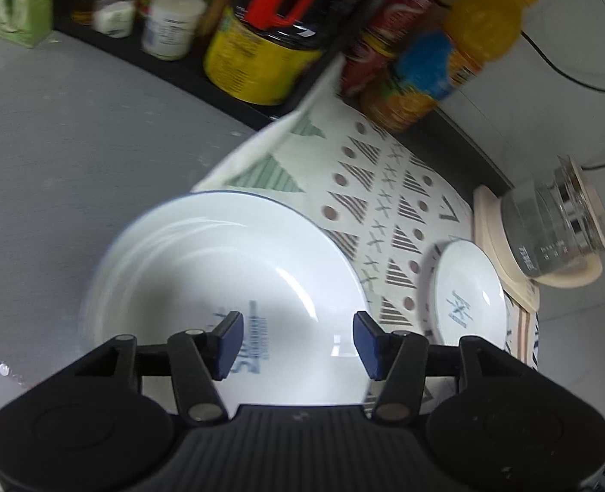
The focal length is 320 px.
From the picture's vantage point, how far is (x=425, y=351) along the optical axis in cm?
8.8

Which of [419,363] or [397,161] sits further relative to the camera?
[397,161]

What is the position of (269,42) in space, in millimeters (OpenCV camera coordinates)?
(-25, -161, 215)

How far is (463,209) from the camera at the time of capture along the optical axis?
1.424 feet

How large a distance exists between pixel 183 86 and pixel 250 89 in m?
0.07

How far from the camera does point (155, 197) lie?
0.24m

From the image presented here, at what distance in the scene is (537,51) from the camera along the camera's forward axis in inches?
10.56

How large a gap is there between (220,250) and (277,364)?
0.311 feet

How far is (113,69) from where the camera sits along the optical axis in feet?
0.80

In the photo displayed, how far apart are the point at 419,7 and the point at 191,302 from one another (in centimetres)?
37.0

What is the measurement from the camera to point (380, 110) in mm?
376

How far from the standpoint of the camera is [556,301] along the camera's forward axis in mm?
785

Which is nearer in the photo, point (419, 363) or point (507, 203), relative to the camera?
point (419, 363)

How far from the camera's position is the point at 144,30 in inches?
9.97

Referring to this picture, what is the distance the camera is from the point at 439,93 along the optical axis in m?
0.33

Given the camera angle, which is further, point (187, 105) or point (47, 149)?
point (187, 105)

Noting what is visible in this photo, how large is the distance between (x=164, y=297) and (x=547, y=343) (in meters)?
1.21

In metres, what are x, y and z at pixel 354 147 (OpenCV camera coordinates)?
(0.062, -0.116, 0.363)

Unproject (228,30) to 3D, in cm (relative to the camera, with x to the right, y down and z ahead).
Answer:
(-6.2, -18.1, 22.0)

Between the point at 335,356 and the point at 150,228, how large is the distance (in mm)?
167

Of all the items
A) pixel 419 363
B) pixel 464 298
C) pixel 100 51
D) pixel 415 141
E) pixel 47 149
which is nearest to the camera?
pixel 419 363

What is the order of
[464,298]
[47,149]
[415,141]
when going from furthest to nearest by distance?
[415,141] → [464,298] → [47,149]

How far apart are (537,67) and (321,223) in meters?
0.38
